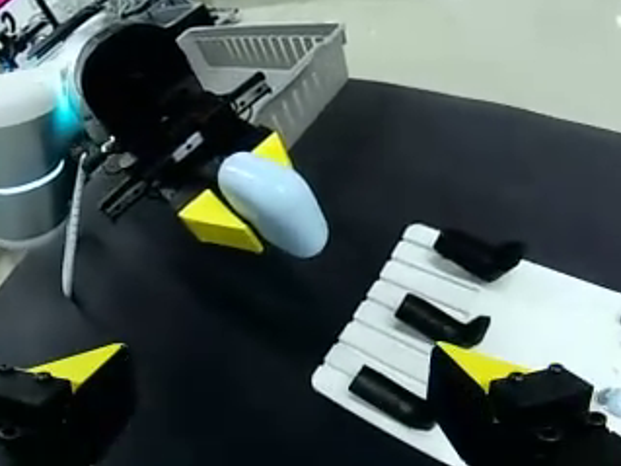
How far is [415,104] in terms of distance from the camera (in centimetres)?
44.5

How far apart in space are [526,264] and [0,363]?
0.599m

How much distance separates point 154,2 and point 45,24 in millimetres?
970

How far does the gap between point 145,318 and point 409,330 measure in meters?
0.253

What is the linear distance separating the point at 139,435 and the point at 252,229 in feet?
0.811

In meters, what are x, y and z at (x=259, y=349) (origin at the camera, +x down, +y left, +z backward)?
(0.095, 0.040, -0.325)

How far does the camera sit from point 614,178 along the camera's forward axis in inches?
11.82

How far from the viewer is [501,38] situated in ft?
5.725

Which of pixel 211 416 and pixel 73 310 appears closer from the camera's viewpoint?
pixel 211 416

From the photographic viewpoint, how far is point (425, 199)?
36.1 centimetres

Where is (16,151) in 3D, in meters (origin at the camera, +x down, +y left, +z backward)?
(-0.068, 0.259, -0.291)

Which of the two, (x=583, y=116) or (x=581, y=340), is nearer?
(x=581, y=340)

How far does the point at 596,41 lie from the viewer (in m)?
1.514

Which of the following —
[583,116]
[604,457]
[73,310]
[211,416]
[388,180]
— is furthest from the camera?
[583,116]

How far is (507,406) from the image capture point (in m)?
0.069

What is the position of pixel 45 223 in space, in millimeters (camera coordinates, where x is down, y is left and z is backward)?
(-6, 259, -345)

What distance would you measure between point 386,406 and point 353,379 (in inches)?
1.13

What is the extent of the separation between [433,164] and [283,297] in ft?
0.618

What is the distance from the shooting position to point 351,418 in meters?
0.268

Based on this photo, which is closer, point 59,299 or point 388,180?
point 388,180

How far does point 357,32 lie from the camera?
7.175ft

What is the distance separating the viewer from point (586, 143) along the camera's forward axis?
0.332 meters

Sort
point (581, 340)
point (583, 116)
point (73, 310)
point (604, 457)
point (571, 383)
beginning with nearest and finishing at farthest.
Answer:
point (604, 457) → point (571, 383) → point (581, 340) → point (73, 310) → point (583, 116)
